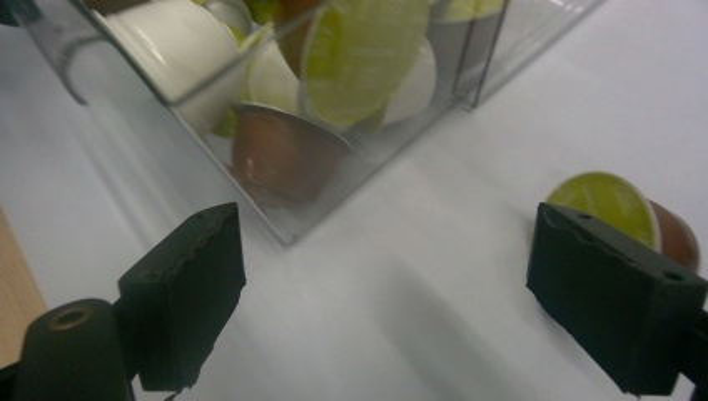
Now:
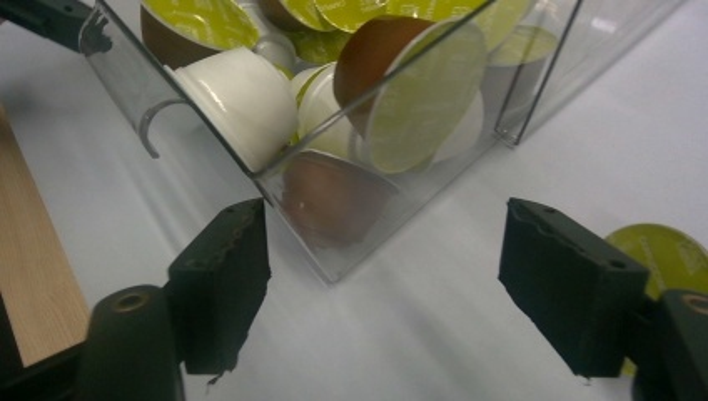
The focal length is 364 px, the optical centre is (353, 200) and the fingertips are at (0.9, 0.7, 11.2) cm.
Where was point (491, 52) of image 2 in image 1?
[437, 4]
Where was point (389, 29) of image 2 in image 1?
out of view
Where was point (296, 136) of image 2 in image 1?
[245, 94]
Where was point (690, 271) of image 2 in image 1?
[625, 213]
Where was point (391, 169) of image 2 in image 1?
[336, 120]
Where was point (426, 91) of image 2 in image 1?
[363, 32]
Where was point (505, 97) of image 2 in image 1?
[459, 57]
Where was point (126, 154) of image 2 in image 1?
[77, 127]
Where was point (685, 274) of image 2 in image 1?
[621, 216]
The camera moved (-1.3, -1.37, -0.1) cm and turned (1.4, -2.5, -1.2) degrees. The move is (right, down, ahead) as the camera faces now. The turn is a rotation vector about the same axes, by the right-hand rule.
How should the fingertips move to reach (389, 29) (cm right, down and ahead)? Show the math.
In image 1: out of view, so can't triangulate
Depth ≈ 10.7 cm
Right of the camera = (x - centre x) × depth / focal length = (389 - 353) × 10.7 / 364 = 1.1 cm
Down from the camera = (y - centre y) × depth / focal length = (29 - 200) × 10.7 / 364 = -5.0 cm
Offset = (right, down, depth) - fingertips = (1.1, -5.0, 10.7) - (0.9, 0.7, 11.2) = (0.2, -5.7, -0.5) cm
If I closed now, would that point be between the fingertips? no
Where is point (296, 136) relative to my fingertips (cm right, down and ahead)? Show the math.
In image 1: (245, 94)
Lens distortion: small
Without the rotation = (245, 94) rotated by (-1.4, 2.5, 1.2) degrees = (265, 103)
Shift in y = 103 - 136 = -33 px
Pixels from centre = 103 - 200 = -97 px
Depth = (focal length × move down - pixels from centre × move ahead) / shift = (364 × (-1.37) - (-97) × (-0.1)) / (-33) = (-498.68 - 9.7) / (-33) = -508.38 / (-33) = 15.4 cm
Right of the camera = (x - centre x) × depth / focal length = (296 - 353) × 15.4 / 364 = -2.4 cm
Down from the camera = (y - centre y) × depth / focal length = (136 - 200) × 15.4 / 364 = -2.7 cm
Offset = (right, down, depth) - fingertips = (-2.4, -2.7, 15.4) - (0.9, 0.7, 11.2) = (-3.3, -3.4, 4.2) cm
If I closed now, would that point be between the fingertips? no
